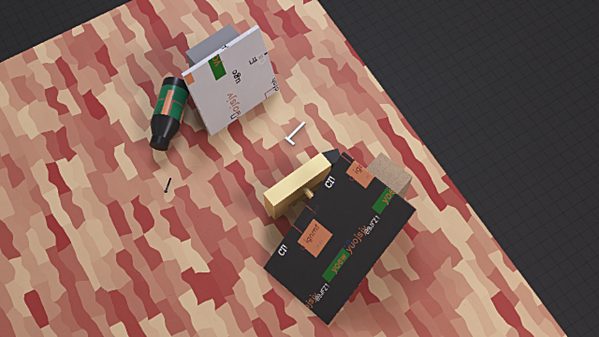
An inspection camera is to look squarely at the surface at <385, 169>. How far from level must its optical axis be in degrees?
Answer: 90
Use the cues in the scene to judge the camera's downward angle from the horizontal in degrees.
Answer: 67
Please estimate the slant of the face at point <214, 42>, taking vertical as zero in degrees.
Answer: 90
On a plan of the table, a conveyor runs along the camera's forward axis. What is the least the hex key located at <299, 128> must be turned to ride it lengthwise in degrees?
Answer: 41
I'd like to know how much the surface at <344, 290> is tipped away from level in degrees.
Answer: 39
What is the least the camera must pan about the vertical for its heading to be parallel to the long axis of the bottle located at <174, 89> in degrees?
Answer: 10
